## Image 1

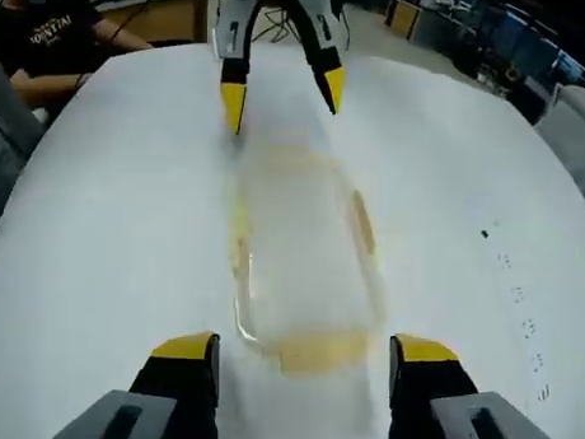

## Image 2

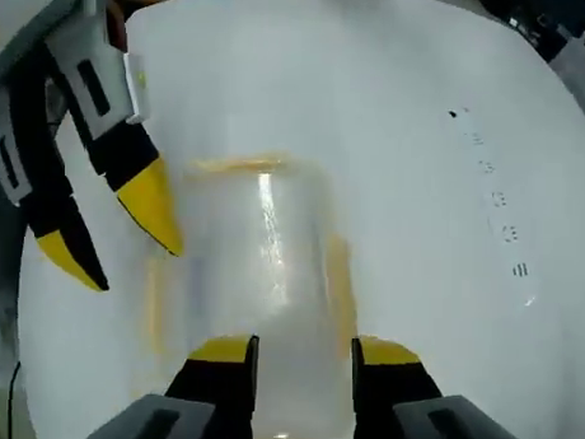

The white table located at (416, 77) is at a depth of 31.7 cm.
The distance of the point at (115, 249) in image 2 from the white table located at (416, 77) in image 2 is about 43.2 cm.
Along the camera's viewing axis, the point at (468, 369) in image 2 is 17.9 cm out.
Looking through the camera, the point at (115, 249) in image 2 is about 22.1 cm away.
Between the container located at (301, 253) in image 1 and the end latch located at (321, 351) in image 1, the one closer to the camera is the end latch.
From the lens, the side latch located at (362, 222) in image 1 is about 24.0 cm away.
